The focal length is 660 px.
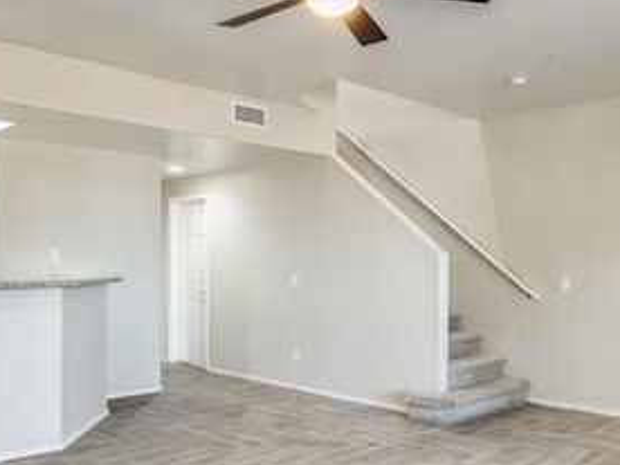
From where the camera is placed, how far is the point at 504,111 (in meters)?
6.27

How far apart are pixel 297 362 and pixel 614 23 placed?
13.9 ft

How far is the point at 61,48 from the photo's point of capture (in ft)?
14.3

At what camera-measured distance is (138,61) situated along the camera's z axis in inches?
183

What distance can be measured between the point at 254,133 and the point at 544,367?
341 centimetres

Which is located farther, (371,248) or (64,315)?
(371,248)

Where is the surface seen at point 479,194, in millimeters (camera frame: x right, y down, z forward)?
(1707, -375, 6716)

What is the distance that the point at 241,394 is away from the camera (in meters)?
6.42

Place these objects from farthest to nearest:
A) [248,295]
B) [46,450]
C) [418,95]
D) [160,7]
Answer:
[248,295]
[418,95]
[46,450]
[160,7]

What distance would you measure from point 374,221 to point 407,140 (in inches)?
64.9

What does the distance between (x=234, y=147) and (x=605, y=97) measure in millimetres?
3235

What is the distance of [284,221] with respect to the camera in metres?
6.91

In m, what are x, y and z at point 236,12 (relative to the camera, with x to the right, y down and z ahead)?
(-0.42, -1.25, 3.81)

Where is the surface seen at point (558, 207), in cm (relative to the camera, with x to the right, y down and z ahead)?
(226, -22, 609)

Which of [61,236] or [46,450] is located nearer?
[46,450]

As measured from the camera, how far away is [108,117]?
4.83 meters

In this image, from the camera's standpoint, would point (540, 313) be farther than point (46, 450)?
Yes

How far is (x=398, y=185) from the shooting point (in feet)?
23.9

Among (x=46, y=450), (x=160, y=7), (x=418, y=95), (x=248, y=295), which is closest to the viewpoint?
(x=160, y=7)

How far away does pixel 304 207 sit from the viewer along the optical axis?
22.0 feet

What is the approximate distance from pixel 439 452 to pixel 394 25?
2.84 m

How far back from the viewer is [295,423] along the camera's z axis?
531 cm

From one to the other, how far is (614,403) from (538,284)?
1.22 meters
